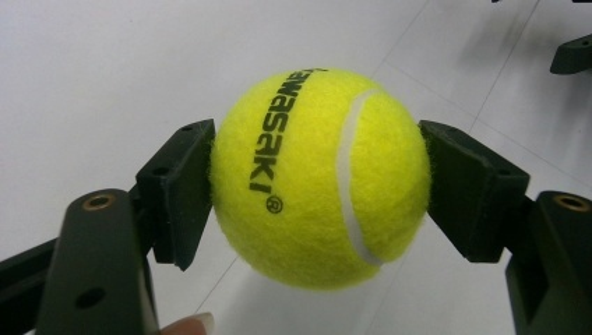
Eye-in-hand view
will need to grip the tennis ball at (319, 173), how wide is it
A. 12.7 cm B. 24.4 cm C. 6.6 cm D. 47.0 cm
C
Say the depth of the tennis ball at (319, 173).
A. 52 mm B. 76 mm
B
